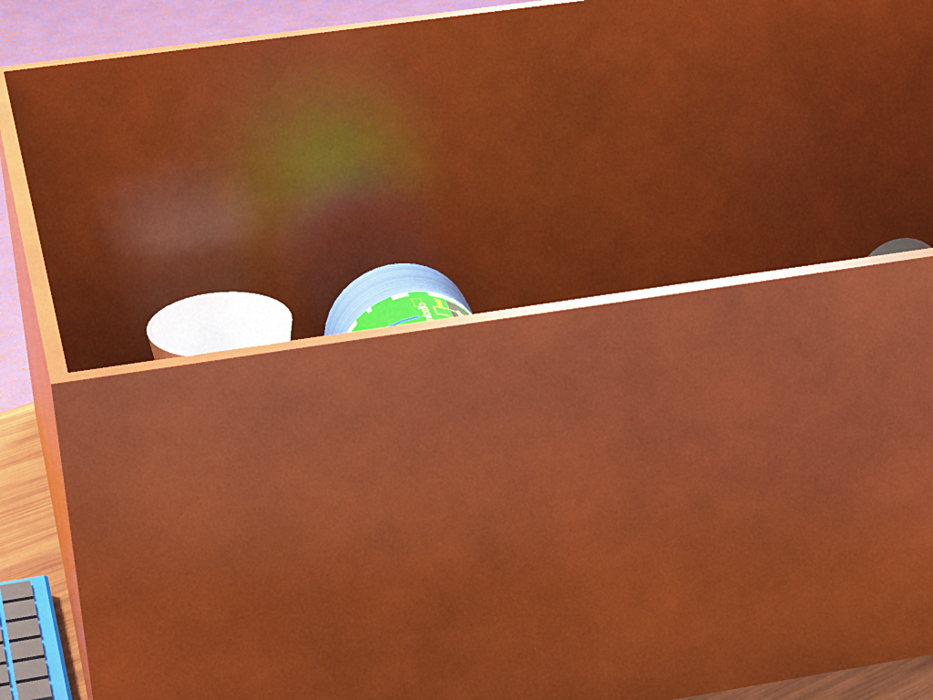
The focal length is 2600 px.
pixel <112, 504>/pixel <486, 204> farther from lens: Pixel <486, 204>
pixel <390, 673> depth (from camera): 122 cm
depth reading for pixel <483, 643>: 123 cm
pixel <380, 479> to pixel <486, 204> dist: 42 cm
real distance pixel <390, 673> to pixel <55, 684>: 18 cm
